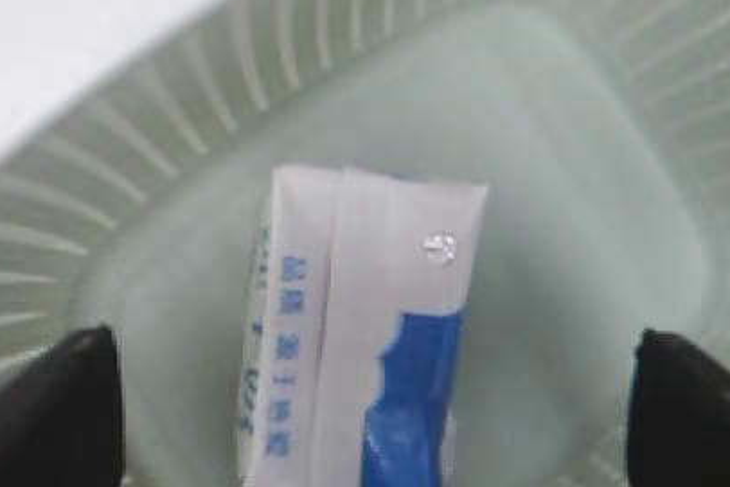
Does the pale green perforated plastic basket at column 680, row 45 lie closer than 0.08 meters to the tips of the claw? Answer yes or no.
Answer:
no
